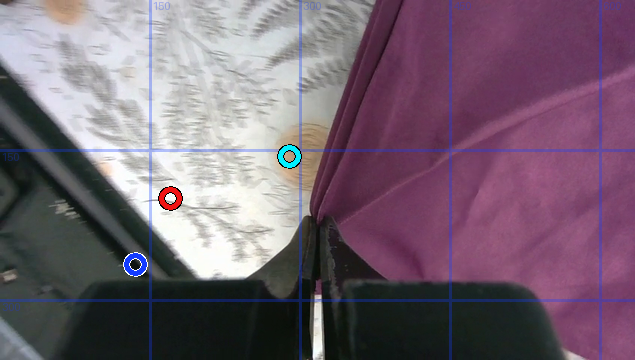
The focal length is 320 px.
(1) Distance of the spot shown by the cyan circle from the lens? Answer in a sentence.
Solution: The depth is 19.3 cm.
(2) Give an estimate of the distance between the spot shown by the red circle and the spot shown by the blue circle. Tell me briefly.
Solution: ~6.1 cm
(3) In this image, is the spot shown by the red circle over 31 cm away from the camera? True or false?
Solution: False
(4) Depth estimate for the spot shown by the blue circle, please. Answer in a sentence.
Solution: It's about 22.8 cm away.
